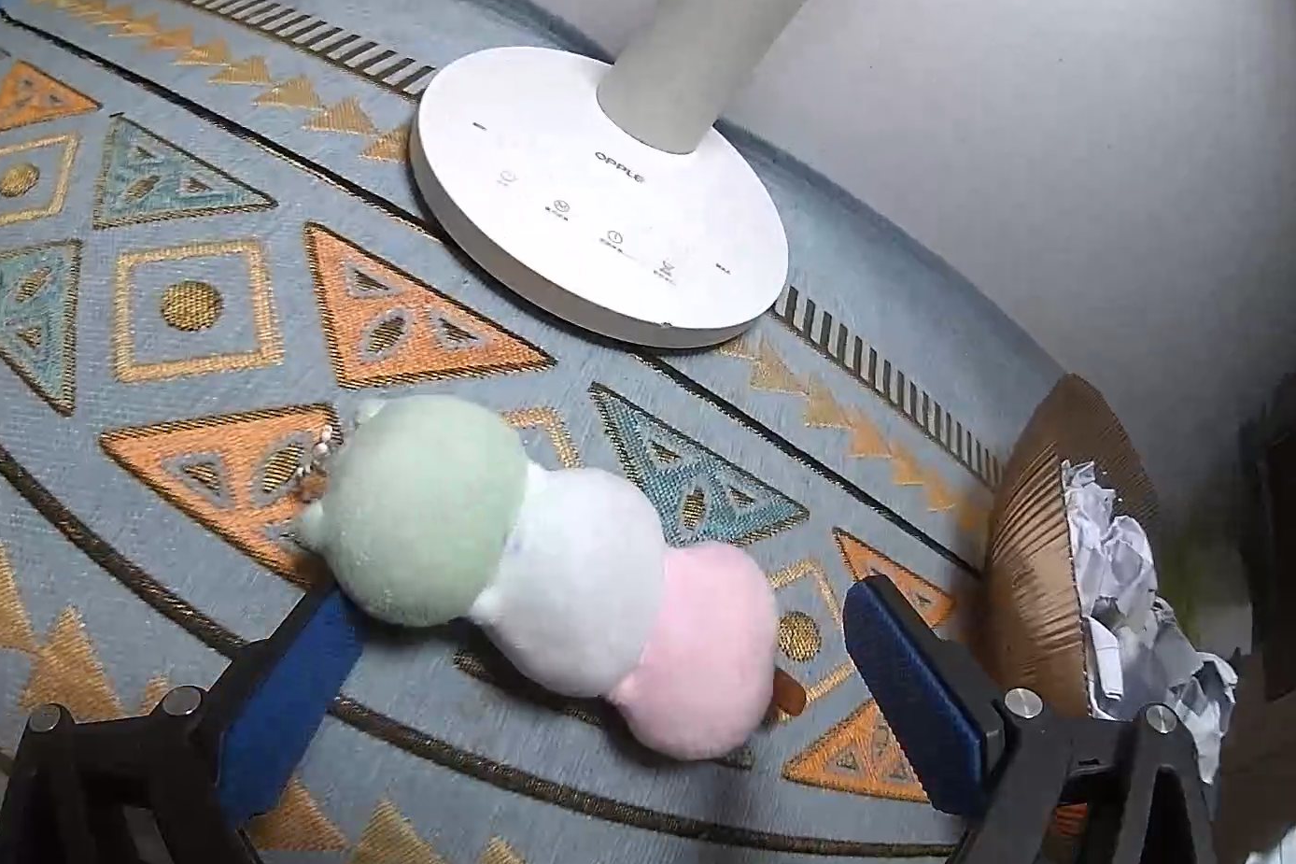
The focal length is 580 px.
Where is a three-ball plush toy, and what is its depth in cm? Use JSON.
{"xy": [434, 521], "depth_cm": 9.5}
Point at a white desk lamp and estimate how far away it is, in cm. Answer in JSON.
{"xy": [590, 184], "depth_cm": 18.7}
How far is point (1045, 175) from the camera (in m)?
0.220
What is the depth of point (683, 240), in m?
0.195
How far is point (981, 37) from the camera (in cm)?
18.5
